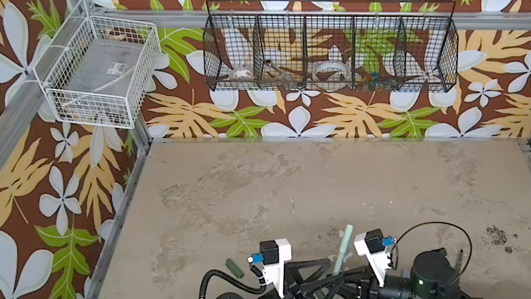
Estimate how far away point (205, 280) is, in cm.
62.3
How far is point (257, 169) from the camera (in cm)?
116.0
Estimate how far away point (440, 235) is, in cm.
102.5
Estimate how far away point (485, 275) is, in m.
0.95
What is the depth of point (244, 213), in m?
1.07
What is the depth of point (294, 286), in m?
0.68
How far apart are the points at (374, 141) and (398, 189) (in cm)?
20.8
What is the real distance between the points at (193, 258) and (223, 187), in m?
0.22
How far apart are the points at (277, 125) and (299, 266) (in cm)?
58.9
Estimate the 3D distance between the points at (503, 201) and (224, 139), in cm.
82.2
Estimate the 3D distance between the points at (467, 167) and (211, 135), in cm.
76.8
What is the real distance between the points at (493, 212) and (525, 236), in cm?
9.4
